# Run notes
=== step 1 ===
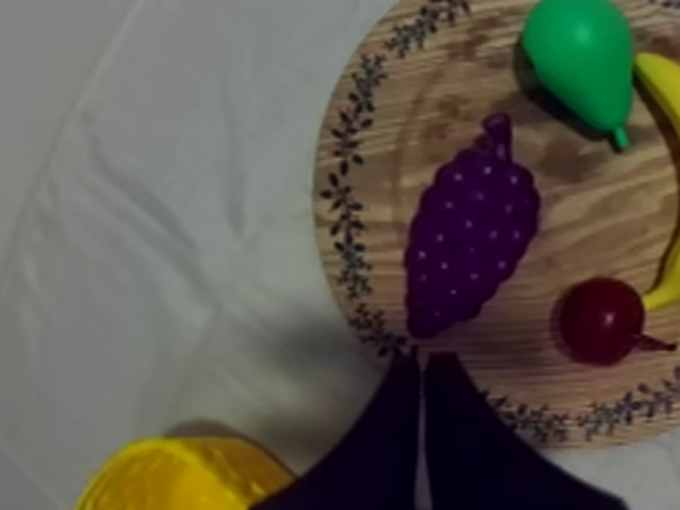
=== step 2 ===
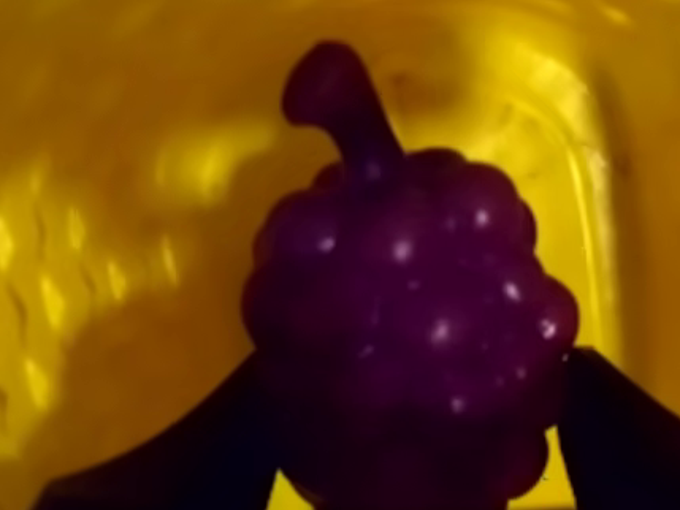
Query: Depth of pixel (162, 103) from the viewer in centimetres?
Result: 15.3 centimeters.
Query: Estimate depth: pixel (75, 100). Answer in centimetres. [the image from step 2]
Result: 12.5 centimeters.
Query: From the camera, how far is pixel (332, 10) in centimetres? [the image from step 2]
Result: 15.3 centimeters.
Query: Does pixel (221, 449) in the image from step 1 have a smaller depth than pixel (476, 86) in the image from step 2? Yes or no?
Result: No.
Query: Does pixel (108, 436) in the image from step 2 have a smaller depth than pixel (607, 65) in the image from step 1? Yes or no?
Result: Yes.
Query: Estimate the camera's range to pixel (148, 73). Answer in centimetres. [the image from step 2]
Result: 13.8 centimeters.
